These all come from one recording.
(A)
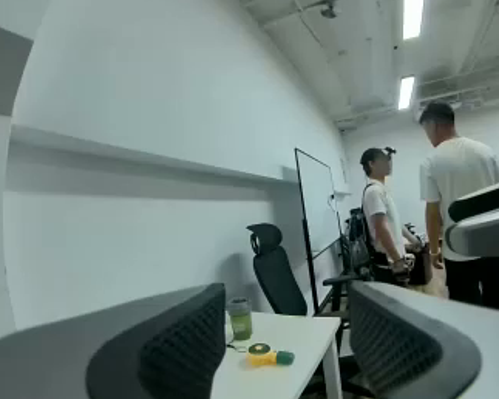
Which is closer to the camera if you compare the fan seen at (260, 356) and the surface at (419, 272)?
Closer: the fan seen at (260, 356)

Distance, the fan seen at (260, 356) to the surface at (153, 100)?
Looks like 0.99 m.

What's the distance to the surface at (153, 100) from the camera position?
The surface at (153, 100) sits about 0.89 m away.

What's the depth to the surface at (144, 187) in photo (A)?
The depth is 1.00 m.

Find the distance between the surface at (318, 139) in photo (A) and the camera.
Close to 3.11 m.

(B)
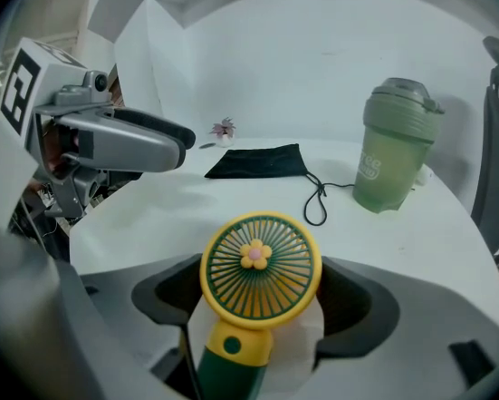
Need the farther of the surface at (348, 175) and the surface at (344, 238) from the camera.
The surface at (348, 175) lies farther out.

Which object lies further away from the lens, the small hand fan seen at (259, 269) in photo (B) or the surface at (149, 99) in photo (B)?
The surface at (149, 99) in photo (B).

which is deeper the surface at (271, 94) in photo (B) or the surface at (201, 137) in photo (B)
The surface at (201, 137) in photo (B) is deeper.

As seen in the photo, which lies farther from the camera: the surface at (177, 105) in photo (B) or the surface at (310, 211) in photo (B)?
The surface at (177, 105) in photo (B), by depth.

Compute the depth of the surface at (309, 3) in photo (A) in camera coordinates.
1.69 m, roughly.

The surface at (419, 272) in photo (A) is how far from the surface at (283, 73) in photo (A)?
Just about 2.95 m.

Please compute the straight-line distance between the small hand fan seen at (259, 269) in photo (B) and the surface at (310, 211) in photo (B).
The distance is about 0.11 m.

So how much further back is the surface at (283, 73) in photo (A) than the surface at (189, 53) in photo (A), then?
Approximately 1.20 m.

